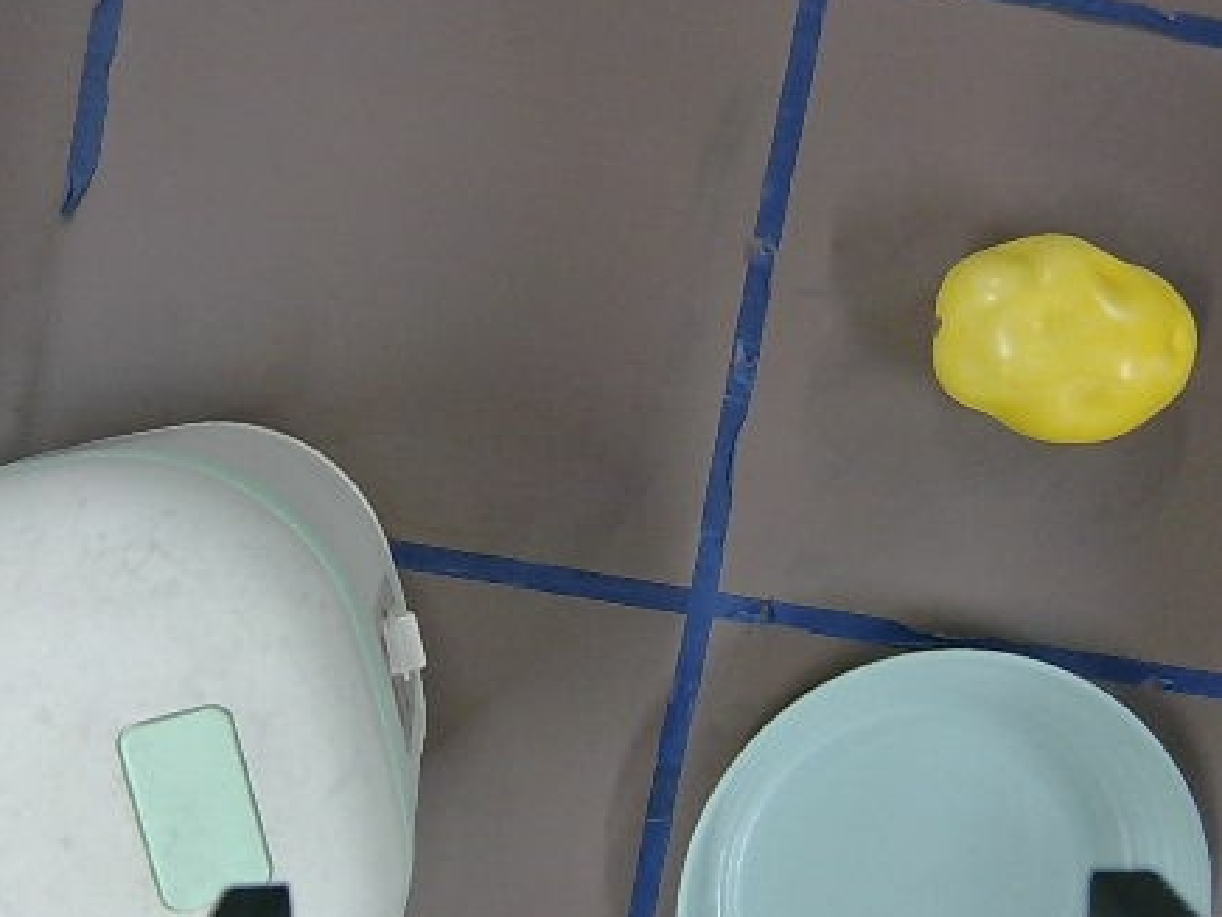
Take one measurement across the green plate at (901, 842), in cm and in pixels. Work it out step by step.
Actual size ≈ 20.1 cm
Opposite edges: (682, 879), (1209, 879)
Size in pixels = 1209 - 682 = 527 px
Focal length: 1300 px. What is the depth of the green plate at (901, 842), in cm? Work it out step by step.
Distance from the camera = focal length × actual size / size in pixels = 1300 × 20.1 / 527 = 49.6 cm
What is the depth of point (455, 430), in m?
0.47
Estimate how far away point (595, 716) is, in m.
0.49
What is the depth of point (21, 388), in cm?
46.3
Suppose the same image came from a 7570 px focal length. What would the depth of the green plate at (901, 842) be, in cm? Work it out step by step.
Distance from the camera = focal length × actual size / size in pixels = 7570 × 20.1 / 527 = 288.7 cm
